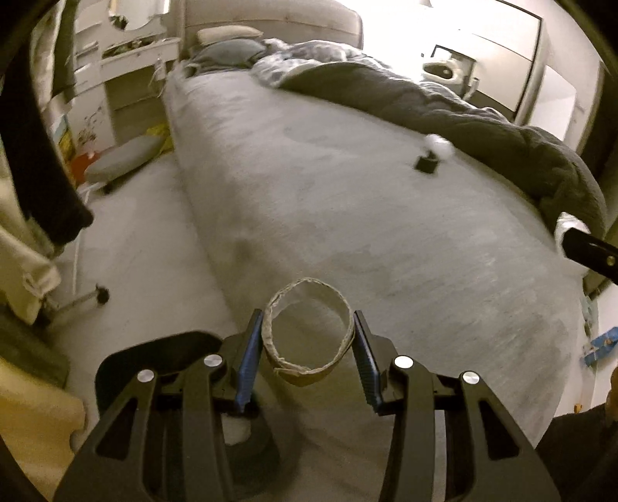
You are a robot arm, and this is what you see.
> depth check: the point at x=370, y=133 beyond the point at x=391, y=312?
yes
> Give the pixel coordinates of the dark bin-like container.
x=162, y=359
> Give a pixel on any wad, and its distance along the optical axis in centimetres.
x=438, y=145, 29.1 centimetres
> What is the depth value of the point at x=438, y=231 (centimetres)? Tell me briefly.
It's about 19.0 centimetres away.
